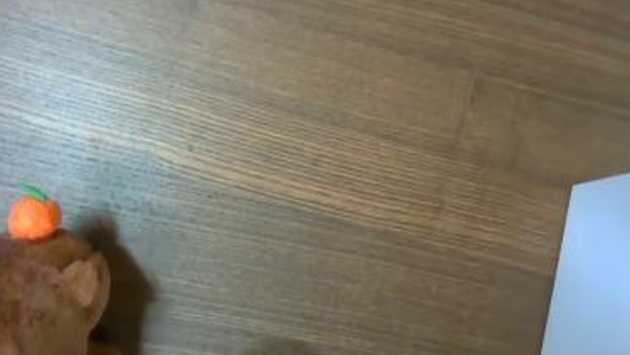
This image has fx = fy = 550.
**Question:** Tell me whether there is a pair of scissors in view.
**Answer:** No, there are no scissors in view.

**Question:** How much distance separates the camera from the table at (353, 110)? Measure in cm. Round it. Just the number.
**Answer:** 31

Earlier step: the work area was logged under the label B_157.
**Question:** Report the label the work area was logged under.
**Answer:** The work area was logged under the label B_157.

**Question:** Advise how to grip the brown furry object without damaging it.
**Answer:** Grip gently, without squeezing hard.

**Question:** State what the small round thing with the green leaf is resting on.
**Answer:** It is on top of the brown furry object.

